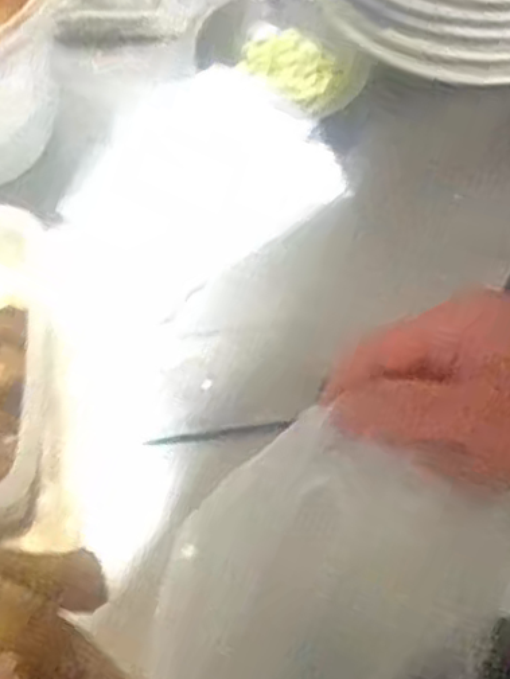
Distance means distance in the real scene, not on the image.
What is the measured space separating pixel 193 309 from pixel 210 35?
291 mm

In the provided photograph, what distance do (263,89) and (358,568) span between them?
531mm

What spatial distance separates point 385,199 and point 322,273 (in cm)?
9.3

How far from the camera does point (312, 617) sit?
1.300ft

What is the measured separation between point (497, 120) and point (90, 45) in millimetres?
394

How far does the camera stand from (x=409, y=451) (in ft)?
1.200

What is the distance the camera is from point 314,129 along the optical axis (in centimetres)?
81.1

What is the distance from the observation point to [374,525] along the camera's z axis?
0.409m

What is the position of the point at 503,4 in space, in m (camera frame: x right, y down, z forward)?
(0.190, -0.257, 0.741)

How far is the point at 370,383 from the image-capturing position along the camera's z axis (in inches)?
14.21

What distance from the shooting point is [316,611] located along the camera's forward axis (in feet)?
1.304

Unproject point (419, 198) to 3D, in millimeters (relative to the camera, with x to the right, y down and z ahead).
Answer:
(149, -126, 840)

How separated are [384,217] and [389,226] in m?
0.010

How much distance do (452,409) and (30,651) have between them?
313 mm

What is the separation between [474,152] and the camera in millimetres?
830

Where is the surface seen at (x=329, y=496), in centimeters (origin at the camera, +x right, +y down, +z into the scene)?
(3.5, 7.8, 41.0)

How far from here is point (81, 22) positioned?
2.749 feet

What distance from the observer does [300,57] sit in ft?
2.868
